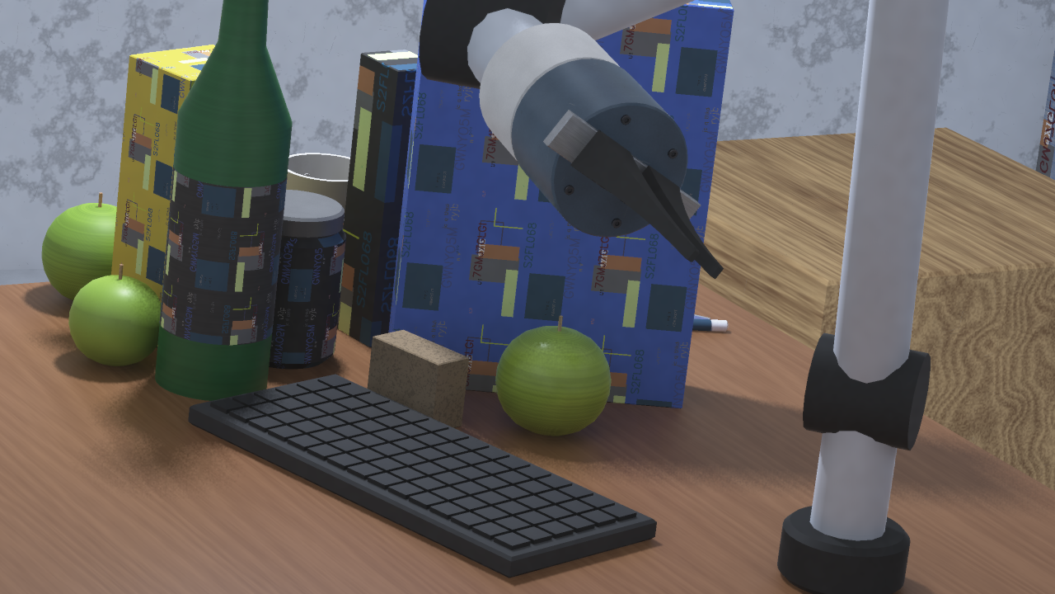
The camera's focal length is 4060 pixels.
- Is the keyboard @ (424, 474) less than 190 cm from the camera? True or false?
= False
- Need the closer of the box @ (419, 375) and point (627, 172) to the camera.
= point (627, 172)
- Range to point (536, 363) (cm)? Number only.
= 268
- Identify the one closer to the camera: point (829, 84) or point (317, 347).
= point (317, 347)
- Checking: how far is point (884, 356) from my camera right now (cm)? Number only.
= 245
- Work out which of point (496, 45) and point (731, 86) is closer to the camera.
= point (496, 45)
